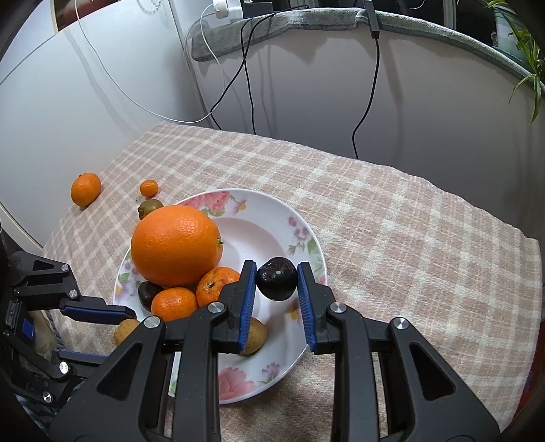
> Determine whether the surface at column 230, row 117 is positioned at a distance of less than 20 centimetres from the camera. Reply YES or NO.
NO
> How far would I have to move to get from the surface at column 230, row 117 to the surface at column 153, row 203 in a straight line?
Roughly 42.0 centimetres.
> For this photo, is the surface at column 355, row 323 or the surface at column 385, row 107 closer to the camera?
The surface at column 355, row 323 is nearer.
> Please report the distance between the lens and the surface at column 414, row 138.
I'd say 28.9 centimetres.
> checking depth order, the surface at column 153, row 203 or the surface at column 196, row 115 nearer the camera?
Closer: the surface at column 153, row 203
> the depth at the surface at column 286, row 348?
I'd say 10.8 centimetres.
